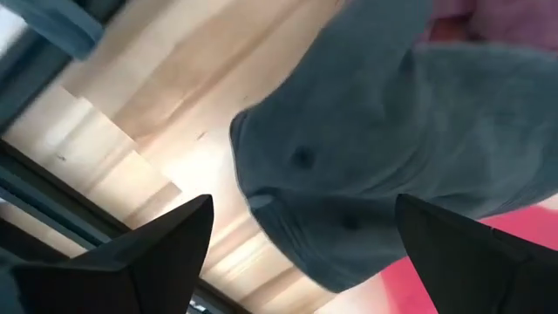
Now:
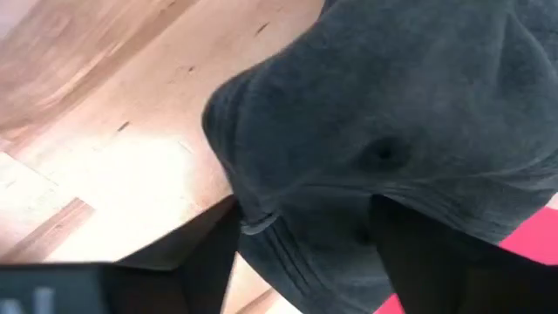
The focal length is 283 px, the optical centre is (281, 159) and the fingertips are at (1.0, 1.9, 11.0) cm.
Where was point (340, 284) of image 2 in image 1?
[332, 258]
